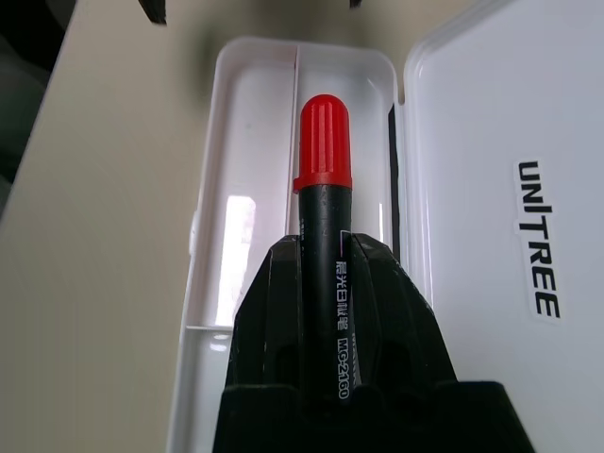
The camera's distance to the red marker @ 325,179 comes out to 115 millimeters.
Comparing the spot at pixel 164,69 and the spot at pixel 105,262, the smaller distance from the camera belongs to the spot at pixel 105,262.
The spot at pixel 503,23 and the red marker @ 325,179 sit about 104 millimeters from each other.
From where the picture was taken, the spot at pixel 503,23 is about 146 millimeters away.
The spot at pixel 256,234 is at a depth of 165 millimeters.
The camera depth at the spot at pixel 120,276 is 160 millimeters.
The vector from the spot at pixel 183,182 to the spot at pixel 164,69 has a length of 64 millimeters.
